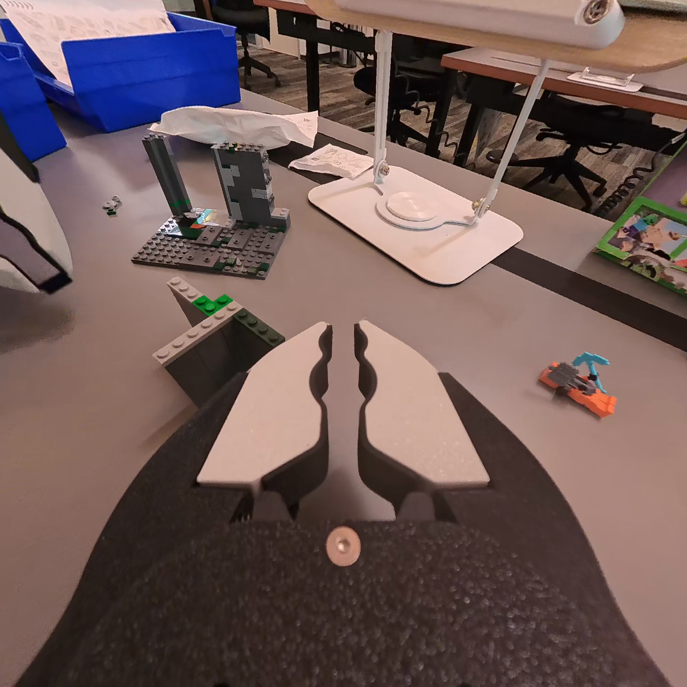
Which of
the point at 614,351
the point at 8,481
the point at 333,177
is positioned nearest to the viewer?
the point at 8,481

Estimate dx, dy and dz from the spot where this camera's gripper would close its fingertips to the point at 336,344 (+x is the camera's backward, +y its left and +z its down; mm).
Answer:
(-82, 6, 9)

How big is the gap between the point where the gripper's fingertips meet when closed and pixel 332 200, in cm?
26.8

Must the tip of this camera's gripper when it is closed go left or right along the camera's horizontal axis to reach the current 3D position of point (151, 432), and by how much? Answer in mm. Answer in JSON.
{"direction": "left", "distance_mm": 119}

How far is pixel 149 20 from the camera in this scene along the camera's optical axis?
0.543 meters

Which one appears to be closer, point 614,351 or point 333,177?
point 614,351

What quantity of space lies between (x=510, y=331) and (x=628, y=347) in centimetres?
9.6

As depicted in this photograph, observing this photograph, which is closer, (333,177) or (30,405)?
(30,405)

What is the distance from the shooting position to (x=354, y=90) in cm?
335.7

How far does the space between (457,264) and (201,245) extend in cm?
25.6

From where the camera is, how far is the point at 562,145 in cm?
253.4

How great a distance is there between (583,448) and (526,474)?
16.9 cm

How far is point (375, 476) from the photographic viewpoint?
0.072 meters

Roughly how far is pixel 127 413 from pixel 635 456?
1.068ft

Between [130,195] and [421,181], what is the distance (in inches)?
14.50

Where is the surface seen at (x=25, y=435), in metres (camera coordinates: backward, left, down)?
(-0.173, 0.191, 0.055)

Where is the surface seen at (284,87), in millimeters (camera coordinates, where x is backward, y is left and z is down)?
(-3283, 671, -2921)

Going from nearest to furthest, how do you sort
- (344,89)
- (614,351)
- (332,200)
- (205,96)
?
(614,351) → (332,200) → (205,96) → (344,89)

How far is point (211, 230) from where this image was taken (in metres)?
0.298

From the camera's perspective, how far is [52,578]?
5.30 inches

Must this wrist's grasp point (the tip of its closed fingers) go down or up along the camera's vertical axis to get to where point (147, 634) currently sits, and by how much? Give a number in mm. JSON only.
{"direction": "down", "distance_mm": 49}

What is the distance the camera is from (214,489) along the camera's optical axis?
0.062 metres

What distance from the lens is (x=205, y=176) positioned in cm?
38.3

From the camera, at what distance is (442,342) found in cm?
23.3

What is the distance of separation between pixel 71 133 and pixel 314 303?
1.742ft

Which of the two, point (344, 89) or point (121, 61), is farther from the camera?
point (344, 89)

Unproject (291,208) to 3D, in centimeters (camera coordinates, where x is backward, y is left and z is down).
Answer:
(-34.5, 6.2, -16.1)
